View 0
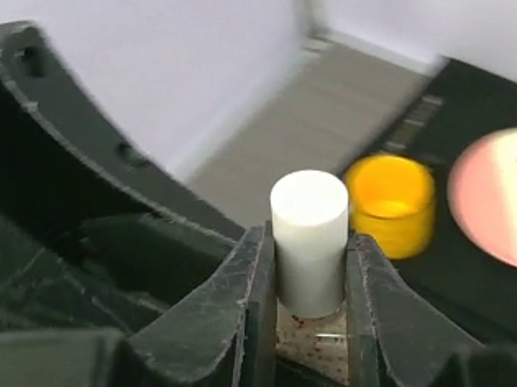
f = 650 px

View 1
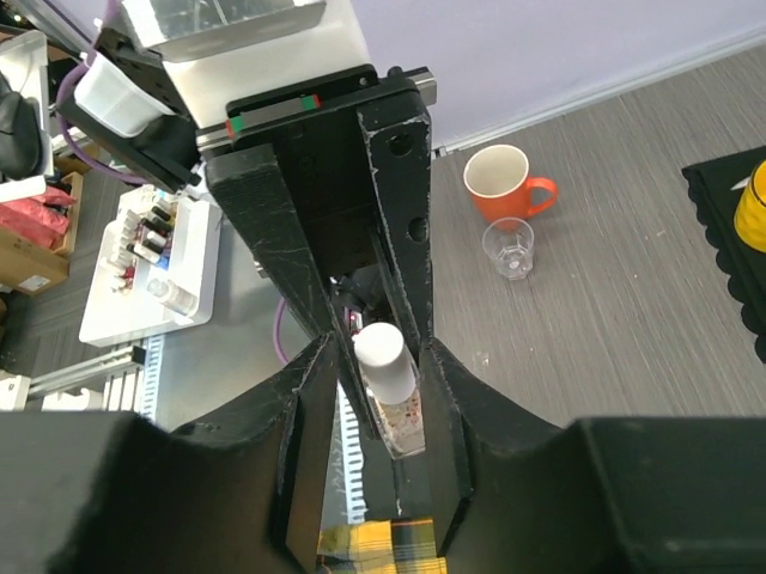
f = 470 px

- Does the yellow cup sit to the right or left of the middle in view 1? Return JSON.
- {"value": "right"}
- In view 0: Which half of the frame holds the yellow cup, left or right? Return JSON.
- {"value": "right"}
